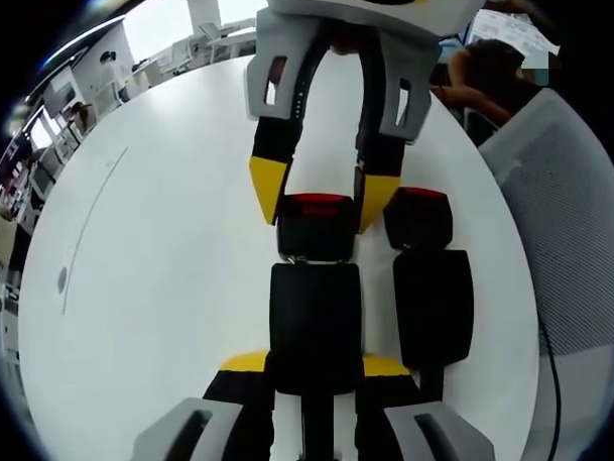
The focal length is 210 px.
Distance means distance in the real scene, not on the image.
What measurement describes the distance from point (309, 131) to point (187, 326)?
224 mm

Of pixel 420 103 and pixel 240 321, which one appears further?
pixel 240 321

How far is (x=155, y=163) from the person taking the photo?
0.220 m

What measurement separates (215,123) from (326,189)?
194mm

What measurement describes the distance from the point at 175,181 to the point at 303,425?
24.7cm

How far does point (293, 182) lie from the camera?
0.610ft

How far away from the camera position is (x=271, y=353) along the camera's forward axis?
93 mm

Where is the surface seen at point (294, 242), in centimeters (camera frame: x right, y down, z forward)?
(-0.8, 0.8, 13.8)

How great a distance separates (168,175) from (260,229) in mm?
147

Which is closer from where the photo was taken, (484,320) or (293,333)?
(293,333)

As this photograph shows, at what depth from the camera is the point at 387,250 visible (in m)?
0.152

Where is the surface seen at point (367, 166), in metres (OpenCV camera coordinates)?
(0.035, -0.038, 0.118)

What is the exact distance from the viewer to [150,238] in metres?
0.165

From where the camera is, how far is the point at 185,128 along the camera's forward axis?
0.835 ft

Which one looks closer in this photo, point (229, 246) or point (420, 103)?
point (420, 103)

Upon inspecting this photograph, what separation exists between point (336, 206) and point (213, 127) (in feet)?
0.713

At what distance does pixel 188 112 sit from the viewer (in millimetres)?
284

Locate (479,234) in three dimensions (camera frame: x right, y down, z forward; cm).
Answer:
(16.5, -0.1, 15.6)

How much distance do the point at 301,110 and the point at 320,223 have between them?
7.1 centimetres

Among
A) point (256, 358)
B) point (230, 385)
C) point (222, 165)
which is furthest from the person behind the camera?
point (222, 165)

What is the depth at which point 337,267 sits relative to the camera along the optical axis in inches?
4.65

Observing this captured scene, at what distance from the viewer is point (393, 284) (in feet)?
0.456

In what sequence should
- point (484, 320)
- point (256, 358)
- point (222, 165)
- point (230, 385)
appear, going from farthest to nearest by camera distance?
1. point (222, 165)
2. point (484, 320)
3. point (256, 358)
4. point (230, 385)
